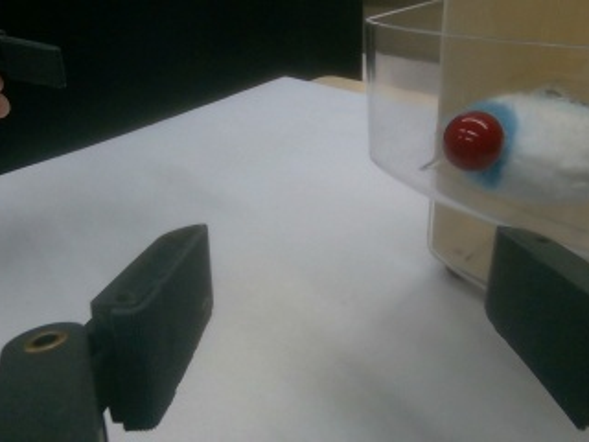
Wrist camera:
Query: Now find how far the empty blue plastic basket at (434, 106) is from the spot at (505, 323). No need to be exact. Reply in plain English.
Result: I'd need a view that shows the empty blue plastic basket, and this one doesn't.
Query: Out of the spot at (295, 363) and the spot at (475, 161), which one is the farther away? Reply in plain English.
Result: That would be the spot at (295, 363).
